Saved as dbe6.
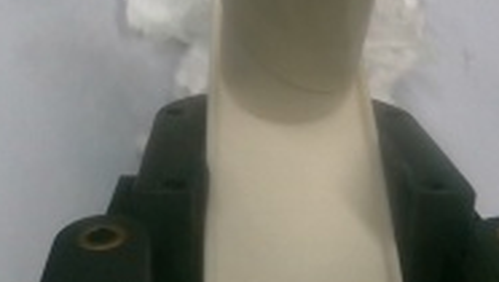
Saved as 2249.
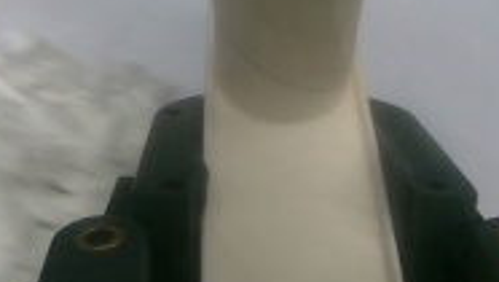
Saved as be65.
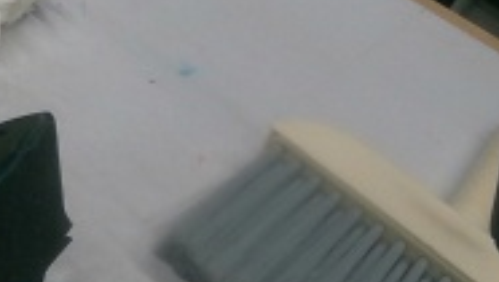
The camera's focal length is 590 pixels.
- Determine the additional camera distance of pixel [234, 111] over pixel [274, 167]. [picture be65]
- ~46 millimetres
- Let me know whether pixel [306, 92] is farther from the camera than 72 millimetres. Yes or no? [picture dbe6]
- yes
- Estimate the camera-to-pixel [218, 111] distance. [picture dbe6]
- ~97 millimetres
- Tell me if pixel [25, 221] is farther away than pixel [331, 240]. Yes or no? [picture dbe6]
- yes
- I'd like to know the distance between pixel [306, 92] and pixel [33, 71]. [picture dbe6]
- ~133 millimetres
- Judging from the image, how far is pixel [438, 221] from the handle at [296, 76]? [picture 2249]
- ~31 millimetres
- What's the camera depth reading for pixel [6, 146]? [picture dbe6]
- ~182 millimetres
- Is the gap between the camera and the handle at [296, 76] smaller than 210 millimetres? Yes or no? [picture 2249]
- yes
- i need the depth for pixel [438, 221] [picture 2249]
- ~80 millimetres
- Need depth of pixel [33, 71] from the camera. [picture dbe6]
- ~199 millimetres
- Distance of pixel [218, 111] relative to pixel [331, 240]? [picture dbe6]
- ~29 millimetres
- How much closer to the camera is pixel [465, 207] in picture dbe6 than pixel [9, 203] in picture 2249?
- 72 millimetres
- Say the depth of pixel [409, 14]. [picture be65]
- ~450 millimetres
